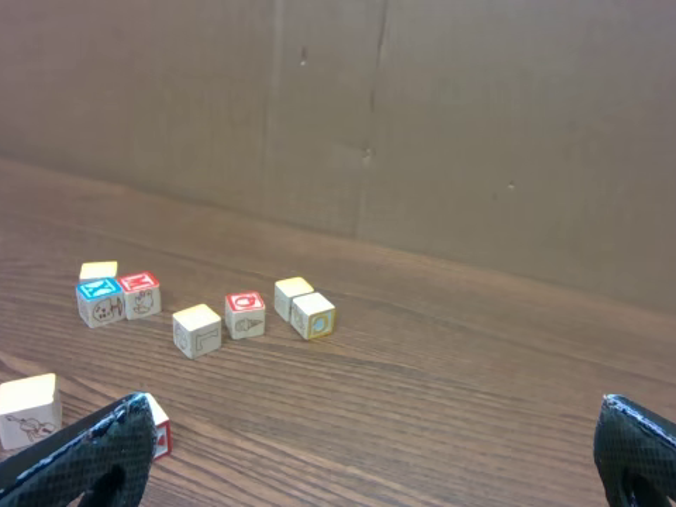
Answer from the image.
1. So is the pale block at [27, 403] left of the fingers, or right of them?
left
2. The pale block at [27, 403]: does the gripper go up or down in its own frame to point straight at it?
down
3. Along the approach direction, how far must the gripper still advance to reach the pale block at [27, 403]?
144 mm
